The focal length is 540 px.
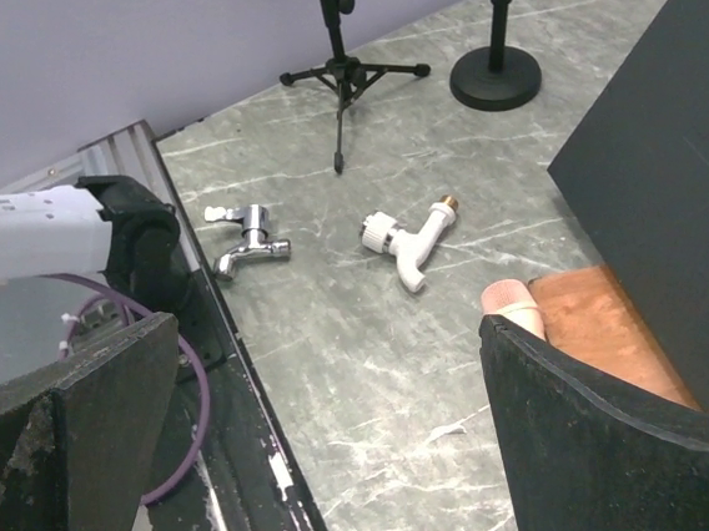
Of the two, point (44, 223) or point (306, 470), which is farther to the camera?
point (306, 470)

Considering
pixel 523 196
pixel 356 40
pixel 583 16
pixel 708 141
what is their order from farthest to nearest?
pixel 356 40, pixel 583 16, pixel 523 196, pixel 708 141

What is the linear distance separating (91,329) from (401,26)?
22.62 inches

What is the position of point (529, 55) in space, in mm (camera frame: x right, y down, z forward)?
(217, -261, 668)

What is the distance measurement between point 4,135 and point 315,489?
0.569 m

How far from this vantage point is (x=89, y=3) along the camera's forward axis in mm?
595

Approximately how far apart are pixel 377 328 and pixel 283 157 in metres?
0.262

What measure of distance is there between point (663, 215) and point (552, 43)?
0.371m

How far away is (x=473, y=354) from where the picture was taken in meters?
0.482

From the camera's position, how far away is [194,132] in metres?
0.706

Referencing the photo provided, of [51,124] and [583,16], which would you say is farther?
[583,16]

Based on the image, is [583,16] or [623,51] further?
[583,16]

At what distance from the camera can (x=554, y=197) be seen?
0.563m

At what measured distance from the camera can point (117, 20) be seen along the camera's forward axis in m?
0.622

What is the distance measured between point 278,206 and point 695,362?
0.422 m

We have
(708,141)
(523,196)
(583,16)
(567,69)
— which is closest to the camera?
(708,141)

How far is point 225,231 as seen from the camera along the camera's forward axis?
0.603 m

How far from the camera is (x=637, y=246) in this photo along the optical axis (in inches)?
17.60

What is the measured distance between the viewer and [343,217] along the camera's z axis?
590 mm

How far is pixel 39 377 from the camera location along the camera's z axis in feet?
0.321

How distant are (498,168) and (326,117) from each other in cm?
22.7

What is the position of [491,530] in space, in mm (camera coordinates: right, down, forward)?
(102, 197, 406)

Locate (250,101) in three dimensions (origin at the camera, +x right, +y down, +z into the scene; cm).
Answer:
(-14.1, -22.2, 72.6)
